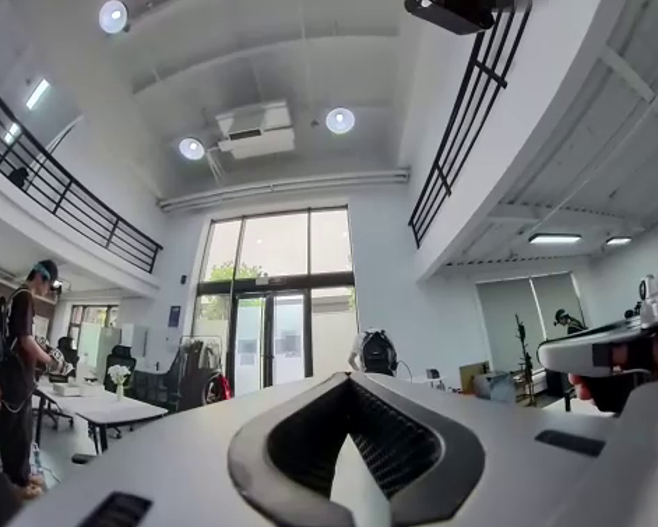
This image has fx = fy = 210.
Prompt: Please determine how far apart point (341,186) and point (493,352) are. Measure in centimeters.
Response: 500.6 centimeters

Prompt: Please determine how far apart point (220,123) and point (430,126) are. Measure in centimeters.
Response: 409.5 centimeters

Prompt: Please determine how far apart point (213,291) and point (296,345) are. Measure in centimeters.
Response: 230.9 centimeters

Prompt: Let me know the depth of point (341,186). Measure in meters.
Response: 4.983 meters

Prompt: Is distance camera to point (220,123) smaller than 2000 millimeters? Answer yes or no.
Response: no

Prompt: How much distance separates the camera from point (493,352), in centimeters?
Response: 328.8 centimeters

